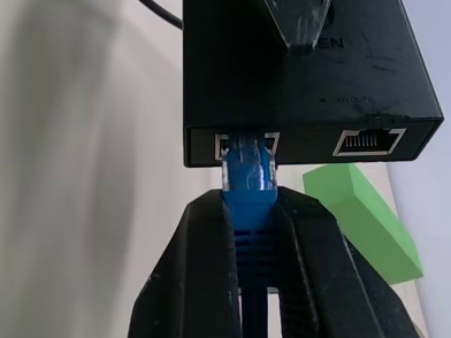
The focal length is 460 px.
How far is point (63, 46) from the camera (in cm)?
22.2
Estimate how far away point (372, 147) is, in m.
0.107
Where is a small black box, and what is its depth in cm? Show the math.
Pixel: (354, 99)
Opposite edges: (183, 75), (426, 70)
Apparent span = sqrt((426 - 183)^2 + (75 - 70)^2) = 243 px
Real span: about 5.8 cm
Depth = focal length * real span / apparent span = 460 * 5.8 / 243 = 11.0 cm
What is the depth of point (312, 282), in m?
0.066
